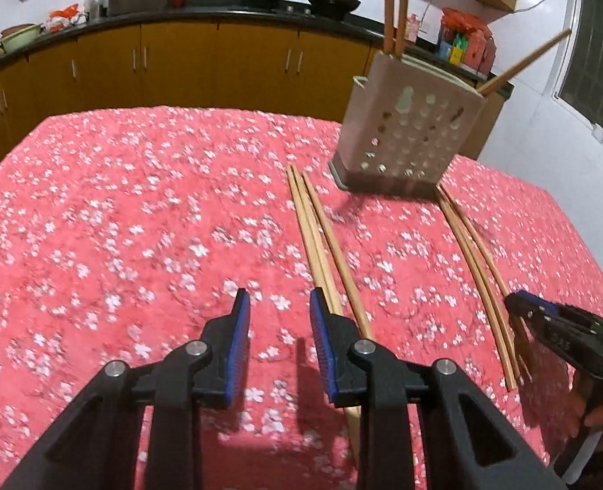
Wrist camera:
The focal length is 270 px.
**Question:** Range to the beige perforated utensil holder near x=408, y=136?
**Answer:** 9.2 in

**Question:** How far from the camera would you say the red floral tablecloth near x=126, y=225 is?
**Answer:** 7.3 in

**Question:** Give me the direct distance from the beige perforated utensil holder near x=408, y=136 to the red floral tablecloth near x=126, y=225.
**Answer:** 10.4 in

**Question:** Is pixel x=261, y=130 farther from the camera than pixel x=66, y=212?
**Answer:** yes

**Question:** nearer the camera? pixel x=305, y=329 or pixel x=136, y=72
**Answer:** pixel x=305, y=329

